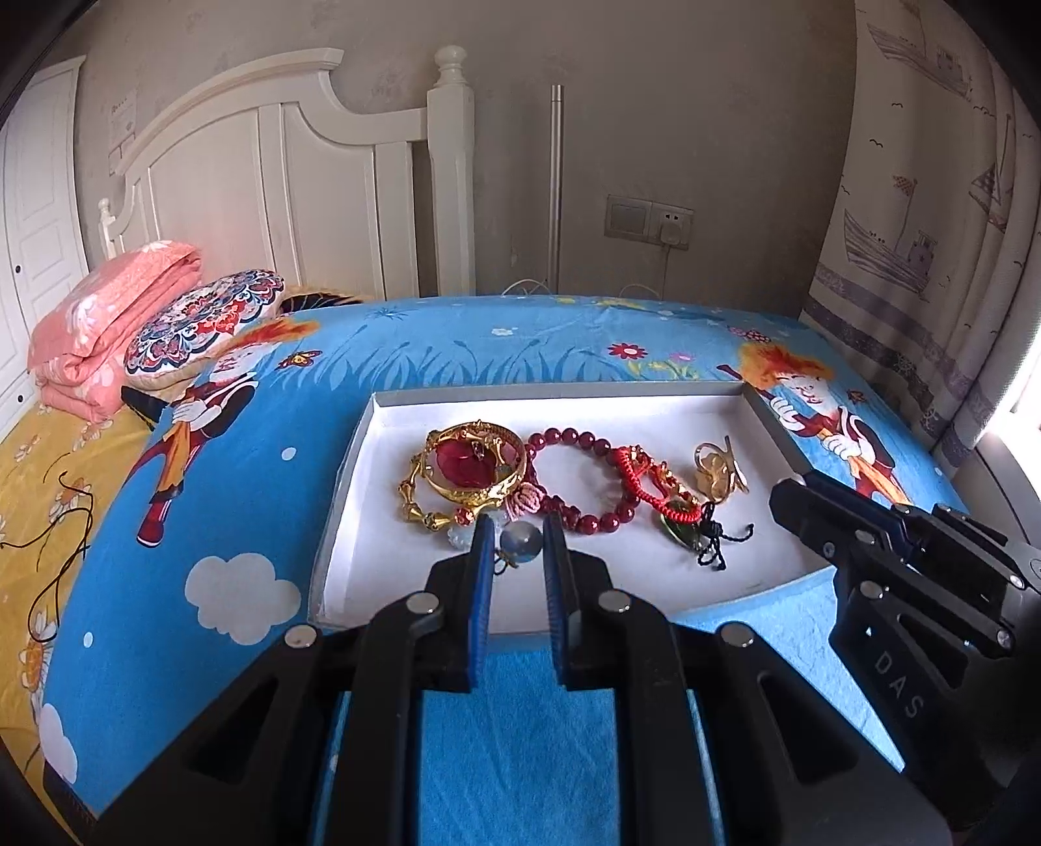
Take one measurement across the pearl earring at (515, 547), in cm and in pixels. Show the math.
Physical size ≈ 1.4 cm
Endpoints: (505, 560), (534, 525)
Apparent size = √((534 − 505)² + (560 − 525)²) = 45 px
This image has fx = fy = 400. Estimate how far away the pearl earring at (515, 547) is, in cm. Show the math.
Depth = focal length × physical size ÷ apparent size = 400 × 1.4 ÷ 45 = 12.4 cm
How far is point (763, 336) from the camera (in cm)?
44.7
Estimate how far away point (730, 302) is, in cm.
75.9
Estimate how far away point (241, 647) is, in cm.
15.2
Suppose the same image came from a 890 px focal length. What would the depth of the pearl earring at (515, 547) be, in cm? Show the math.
Depth = focal length × physical size ÷ apparent size = 890 × 1.4 ÷ 45 = 27.7 cm
